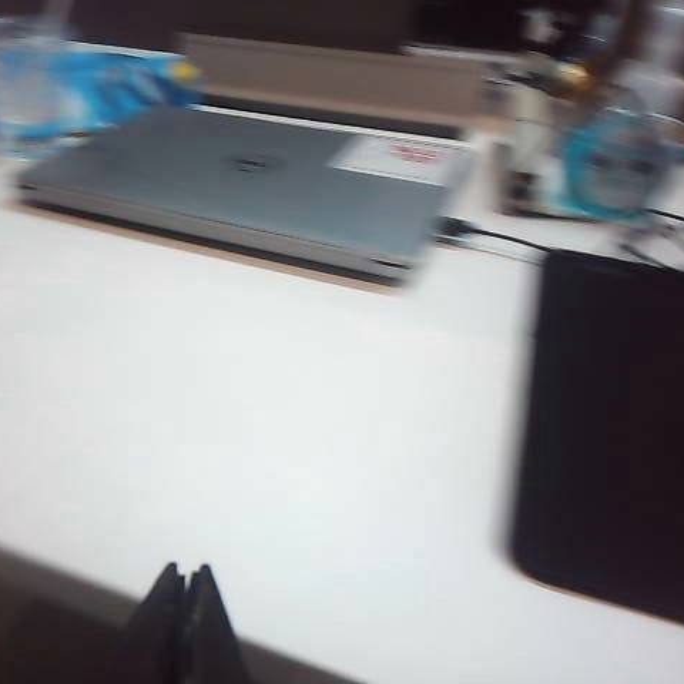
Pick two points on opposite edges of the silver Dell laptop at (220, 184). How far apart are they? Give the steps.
Physical size ≈ 31.7 cm
Opposite edges: (44, 162), (439, 212)
Size in pixels = √((439 − 44)² + (212 − 162)²) = 398 px
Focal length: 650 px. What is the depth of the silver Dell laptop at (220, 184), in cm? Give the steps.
Depth = focal length × physical size ÷ size in pixels = 650 × 31.7 ÷ 398 = 51.8 cm
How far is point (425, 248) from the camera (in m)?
0.422
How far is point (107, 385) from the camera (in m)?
0.337
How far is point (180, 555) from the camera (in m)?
0.254
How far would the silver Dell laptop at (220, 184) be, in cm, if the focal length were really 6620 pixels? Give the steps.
Depth = focal length × physical size ÷ size in pixels = 6620 × 31.7 ÷ 398 = 527.3 cm
